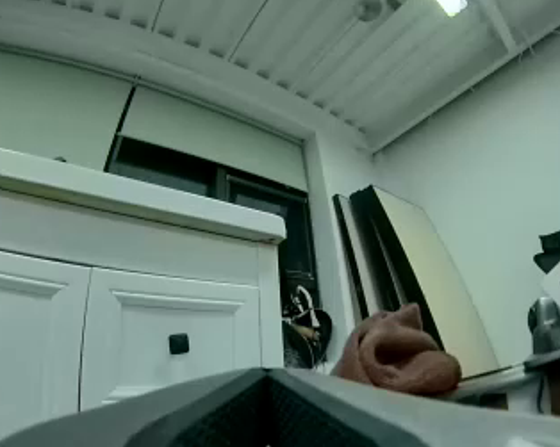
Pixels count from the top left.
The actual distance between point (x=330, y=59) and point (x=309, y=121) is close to 0.65 metres.
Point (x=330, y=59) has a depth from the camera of 2.25 metres.
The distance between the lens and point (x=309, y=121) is 2.69 metres.
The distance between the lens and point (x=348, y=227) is 2.18 metres.
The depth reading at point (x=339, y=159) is 2.73 metres.
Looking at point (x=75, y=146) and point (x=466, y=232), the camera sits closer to point (x=75, y=146).
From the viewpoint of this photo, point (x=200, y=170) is 2.11 metres away.
